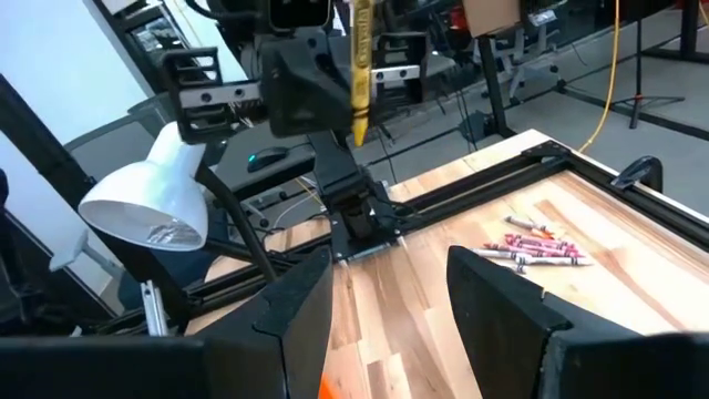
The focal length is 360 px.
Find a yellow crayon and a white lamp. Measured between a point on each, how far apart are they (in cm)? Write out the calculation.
Yellow crayon: pixel (366, 88), depth ≈ 17.4 cm
White lamp: pixel (144, 205), depth ≈ 34.8 cm
Difference across the image ≈ 22.3 cm
Depth difference = 34.8 - 17.4 = 17.4 cm
Distance = √(difference across the image² + depth difference²) = √(22.3² + 17.4²) = 28.3 cm
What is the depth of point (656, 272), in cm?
39.9
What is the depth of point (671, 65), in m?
2.534
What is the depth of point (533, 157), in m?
0.640
